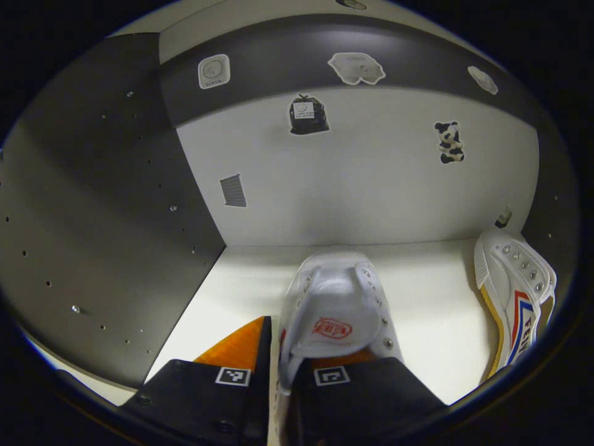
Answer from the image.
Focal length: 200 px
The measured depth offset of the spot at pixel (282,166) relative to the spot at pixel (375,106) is 5 centimetres.
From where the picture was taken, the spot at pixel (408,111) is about 13 centimetres away.
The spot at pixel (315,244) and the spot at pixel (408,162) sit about 16 centimetres from each other.
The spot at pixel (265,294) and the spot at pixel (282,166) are 16 centimetres apart.
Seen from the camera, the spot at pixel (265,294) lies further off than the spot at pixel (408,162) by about 4 centimetres.
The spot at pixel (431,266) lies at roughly 20 centimetres from the camera.
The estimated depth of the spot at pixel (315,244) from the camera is 26 centimetres.
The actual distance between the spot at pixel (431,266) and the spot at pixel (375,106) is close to 21 centimetres.
